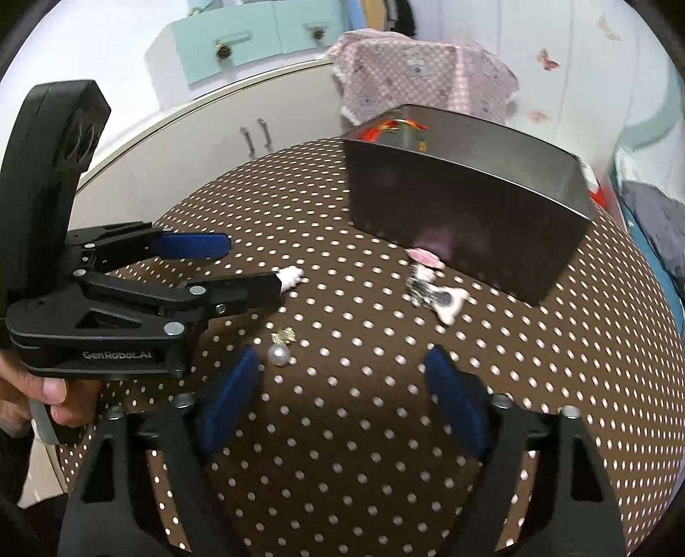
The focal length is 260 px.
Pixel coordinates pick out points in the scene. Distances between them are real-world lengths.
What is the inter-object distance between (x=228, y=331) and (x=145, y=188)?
61.6 centimetres

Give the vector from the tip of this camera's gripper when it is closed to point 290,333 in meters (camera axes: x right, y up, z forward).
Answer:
(-0.027, 0.009, 0.005)

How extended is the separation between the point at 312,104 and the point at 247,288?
907 millimetres

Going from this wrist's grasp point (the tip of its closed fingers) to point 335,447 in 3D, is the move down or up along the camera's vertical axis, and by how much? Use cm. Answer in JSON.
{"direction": "down", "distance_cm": 3.5}

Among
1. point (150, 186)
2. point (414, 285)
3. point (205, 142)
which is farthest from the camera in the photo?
point (205, 142)

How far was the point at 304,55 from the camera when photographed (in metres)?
0.721

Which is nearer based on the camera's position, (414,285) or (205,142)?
(414,285)

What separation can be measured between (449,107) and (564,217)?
797 millimetres

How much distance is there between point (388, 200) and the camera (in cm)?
14.6

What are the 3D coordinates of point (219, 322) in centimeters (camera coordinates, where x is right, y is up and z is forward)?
(-7.1, -2.5, 14.3)

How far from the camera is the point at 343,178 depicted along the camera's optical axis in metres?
0.223

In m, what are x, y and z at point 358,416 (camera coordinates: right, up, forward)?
(0.007, -0.059, 0.104)

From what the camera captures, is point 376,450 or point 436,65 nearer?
point 376,450

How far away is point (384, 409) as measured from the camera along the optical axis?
105 millimetres

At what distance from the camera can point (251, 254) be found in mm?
175

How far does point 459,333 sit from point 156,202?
28.29 inches

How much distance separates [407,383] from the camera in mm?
111

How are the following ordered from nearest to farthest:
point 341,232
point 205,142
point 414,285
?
point 414,285, point 341,232, point 205,142

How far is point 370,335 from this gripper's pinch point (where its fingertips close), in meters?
0.016

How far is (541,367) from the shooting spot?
0.101 m

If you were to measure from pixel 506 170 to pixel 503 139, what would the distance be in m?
0.025

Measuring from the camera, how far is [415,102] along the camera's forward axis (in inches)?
28.90

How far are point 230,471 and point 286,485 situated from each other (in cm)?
2.8

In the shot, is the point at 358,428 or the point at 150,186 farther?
the point at 150,186

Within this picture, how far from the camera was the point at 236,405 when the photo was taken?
0.272 feet

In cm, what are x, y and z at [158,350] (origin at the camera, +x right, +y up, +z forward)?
(-6.1, -2.4, 7.1)

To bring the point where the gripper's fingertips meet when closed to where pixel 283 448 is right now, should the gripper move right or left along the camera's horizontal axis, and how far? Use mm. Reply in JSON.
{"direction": "left", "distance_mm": 26}
